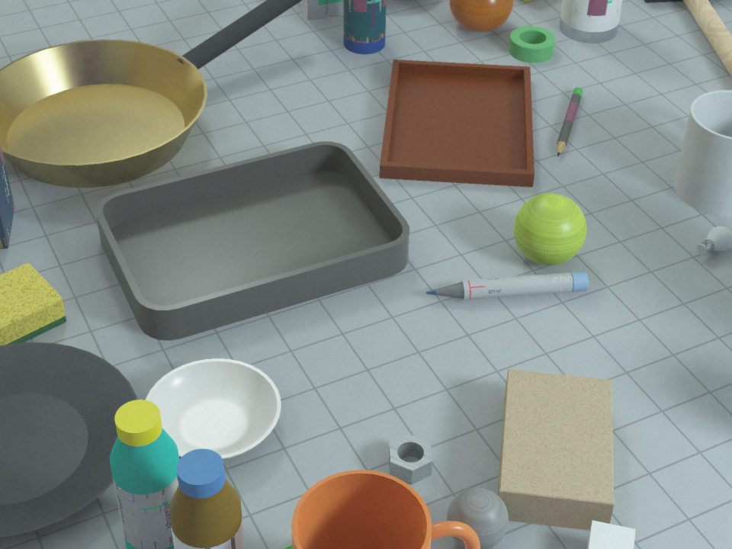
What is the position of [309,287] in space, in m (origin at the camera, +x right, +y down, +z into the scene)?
(-0.051, 0.012, 1.074)

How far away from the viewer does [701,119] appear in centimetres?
120.3

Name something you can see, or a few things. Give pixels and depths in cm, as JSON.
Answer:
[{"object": "pencil", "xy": [569, 120], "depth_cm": 129.2}, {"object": "pan", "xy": [109, 104], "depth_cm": 131.5}]

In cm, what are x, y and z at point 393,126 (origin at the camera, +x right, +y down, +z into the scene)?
(2.9, -15.9, 129.2)

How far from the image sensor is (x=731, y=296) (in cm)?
109.5

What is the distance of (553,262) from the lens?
1.10 metres

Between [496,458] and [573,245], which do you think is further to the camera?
[573,245]

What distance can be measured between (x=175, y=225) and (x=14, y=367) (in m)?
0.23

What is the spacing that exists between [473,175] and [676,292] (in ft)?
0.78

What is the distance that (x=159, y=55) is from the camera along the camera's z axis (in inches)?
52.29

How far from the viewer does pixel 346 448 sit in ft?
3.12

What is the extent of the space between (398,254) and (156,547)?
14.49 inches

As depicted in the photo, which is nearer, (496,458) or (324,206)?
(496,458)

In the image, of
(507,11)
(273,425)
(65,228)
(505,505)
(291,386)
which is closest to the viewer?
(505,505)

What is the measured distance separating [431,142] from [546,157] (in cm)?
12.1

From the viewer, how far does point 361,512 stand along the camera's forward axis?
0.83 meters

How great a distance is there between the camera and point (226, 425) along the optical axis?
0.96 meters

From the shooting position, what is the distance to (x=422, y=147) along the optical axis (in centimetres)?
126.2
